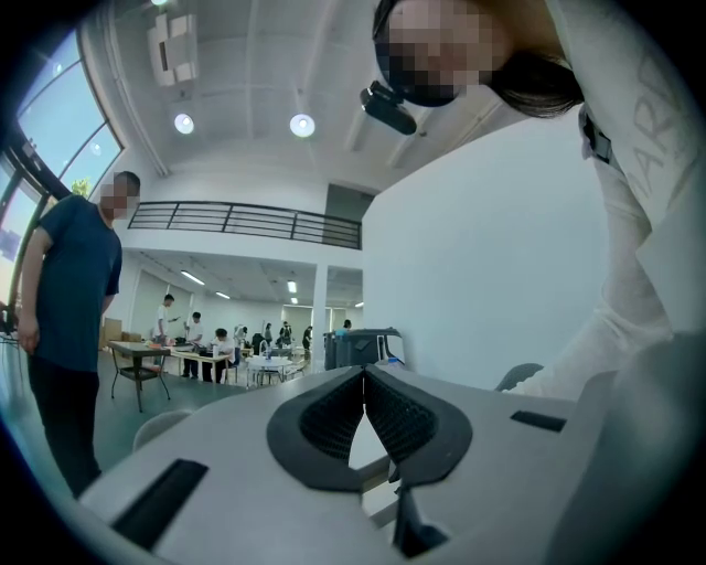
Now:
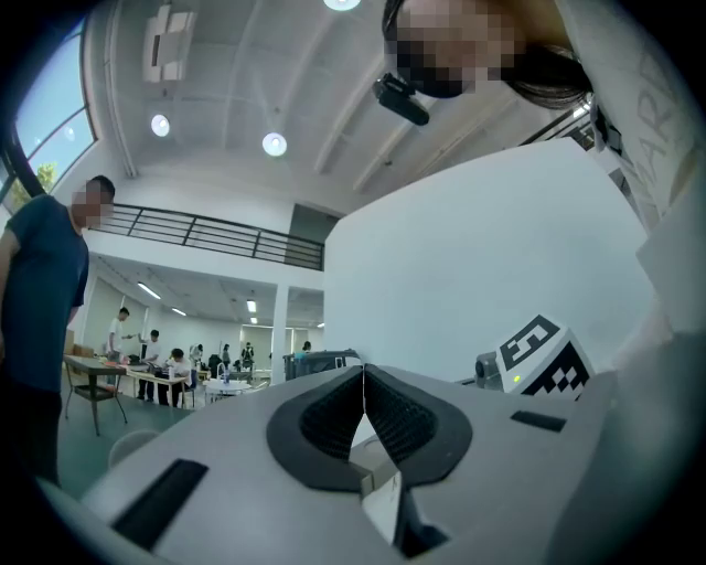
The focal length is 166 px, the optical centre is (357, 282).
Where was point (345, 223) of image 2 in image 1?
[380, 201]
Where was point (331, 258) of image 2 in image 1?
[368, 237]
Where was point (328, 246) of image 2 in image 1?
[364, 225]
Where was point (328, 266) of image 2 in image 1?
[365, 245]
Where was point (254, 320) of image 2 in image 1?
[294, 300]
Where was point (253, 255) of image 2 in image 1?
[291, 237]
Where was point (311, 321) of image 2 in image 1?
[350, 301]
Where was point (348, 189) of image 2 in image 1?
[382, 165]
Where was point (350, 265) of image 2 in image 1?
[390, 241]
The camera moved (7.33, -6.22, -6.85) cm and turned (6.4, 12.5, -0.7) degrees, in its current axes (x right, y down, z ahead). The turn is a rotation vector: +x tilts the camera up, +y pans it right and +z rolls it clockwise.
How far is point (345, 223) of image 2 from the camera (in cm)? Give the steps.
In image 1: (380, 201)
Lens distortion: small
Without the rotation = (380, 201) rotated by (-6.4, -12.5, 0.7) degrees = (344, 223)
Shift in x = 344 - 345 = -1 px, too small to triangulate
Estimated depth ≈ 318.4 cm
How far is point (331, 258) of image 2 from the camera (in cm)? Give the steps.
In image 1: (368, 237)
Lens distortion: small
Without the rotation = (368, 237) rotated by (-6.4, -12.5, 0.7) degrees = (332, 256)
Shift in y = 256 - 258 = -2 px, too small to triangulate
Estimated depth ≈ 343.8 cm
